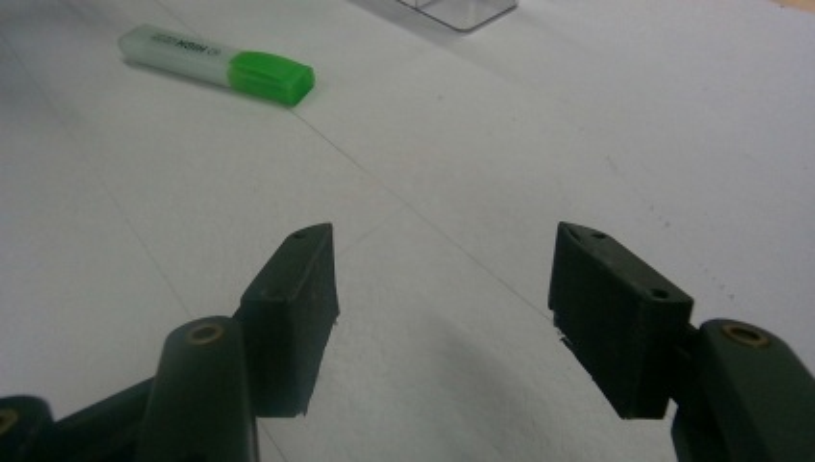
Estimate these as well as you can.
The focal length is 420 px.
Would a 9.4 millimeters slot accommodate the highlighter widthwise? Yes or no? -> No.
